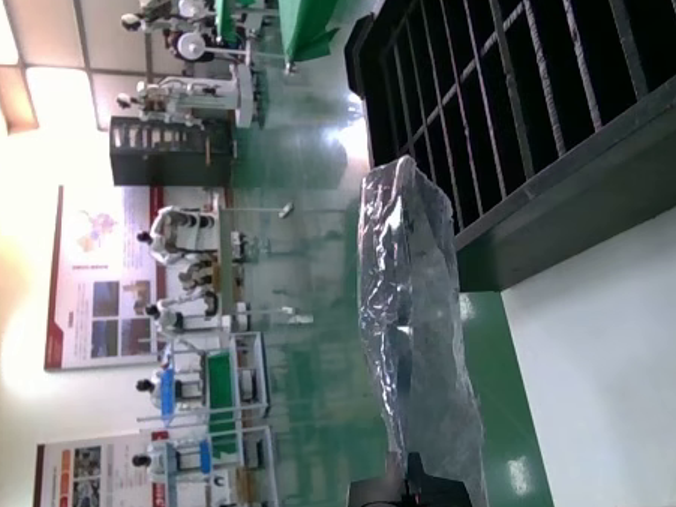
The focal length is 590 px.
Query: The black crate @ (x=580, y=66) is how far from the camera?
Result: about 0.38 m
Query: Need to know the nearer one: the surface at (x=272, y=125) or the surface at (x=105, y=87).
Result: the surface at (x=272, y=125)
Query: Estimate the real-world distance between the black crate @ (x=580, y=66) and the surface at (x=131, y=470).
Result: about 8.15 m
Query: From the camera's point of view, which is nearer: the surface at (x=546, y=240) or the surface at (x=257, y=71)?
Result: the surface at (x=546, y=240)
Query: From this vantage point, how far off is the surface at (x=126, y=23)?
Result: about 6.30 m
